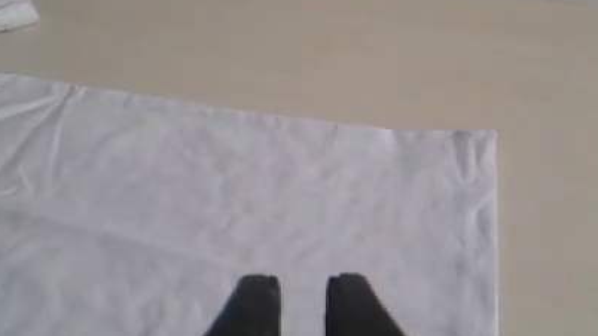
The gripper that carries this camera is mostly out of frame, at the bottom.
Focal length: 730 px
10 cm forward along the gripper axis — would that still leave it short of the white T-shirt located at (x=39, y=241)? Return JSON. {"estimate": true}
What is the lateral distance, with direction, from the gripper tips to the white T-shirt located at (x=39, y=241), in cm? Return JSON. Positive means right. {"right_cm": -15.1}
